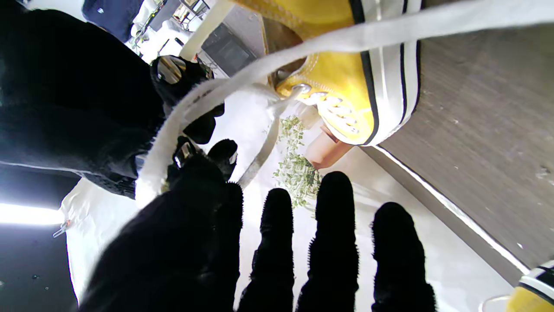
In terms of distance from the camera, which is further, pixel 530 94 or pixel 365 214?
pixel 365 214

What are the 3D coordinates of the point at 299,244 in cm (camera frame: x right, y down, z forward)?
(7.1, 17.1, 53.3)

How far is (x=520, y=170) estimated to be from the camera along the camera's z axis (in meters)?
0.130

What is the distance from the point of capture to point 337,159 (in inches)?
20.60

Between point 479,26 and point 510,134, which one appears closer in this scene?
point 479,26

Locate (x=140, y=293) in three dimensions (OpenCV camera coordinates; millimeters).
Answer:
(-26, 25, 48)

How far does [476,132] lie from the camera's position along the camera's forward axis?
140 millimetres

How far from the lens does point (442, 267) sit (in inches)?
14.79

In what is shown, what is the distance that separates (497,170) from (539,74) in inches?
3.72

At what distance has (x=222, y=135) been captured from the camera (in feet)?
2.359

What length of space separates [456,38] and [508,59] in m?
0.022

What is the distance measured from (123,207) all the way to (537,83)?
915 mm

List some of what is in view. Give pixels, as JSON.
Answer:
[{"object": "shoelace", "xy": [303, 47]}]

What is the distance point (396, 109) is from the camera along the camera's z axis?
146 millimetres

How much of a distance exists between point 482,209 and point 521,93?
17.1 cm

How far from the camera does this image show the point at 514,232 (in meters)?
0.195

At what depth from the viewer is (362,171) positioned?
489 millimetres

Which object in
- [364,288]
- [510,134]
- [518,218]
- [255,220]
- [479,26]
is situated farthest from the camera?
[255,220]
